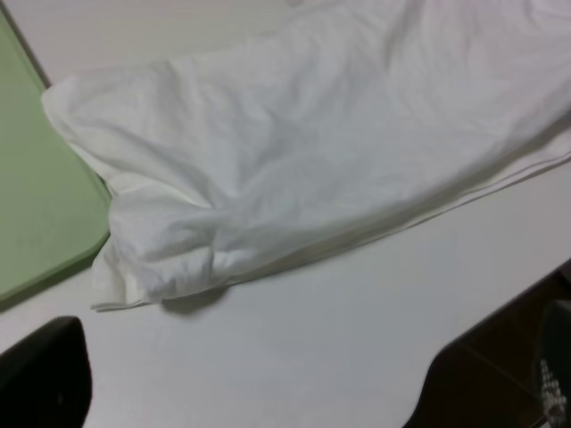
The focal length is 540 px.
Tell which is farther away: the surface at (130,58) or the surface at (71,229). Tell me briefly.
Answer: My answer is the surface at (130,58).
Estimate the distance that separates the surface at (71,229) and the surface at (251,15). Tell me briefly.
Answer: approx 10.0 in
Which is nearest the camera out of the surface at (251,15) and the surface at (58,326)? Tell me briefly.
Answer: The closer one is the surface at (58,326).
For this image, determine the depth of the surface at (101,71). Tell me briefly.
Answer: Estimated at 17.1 in.
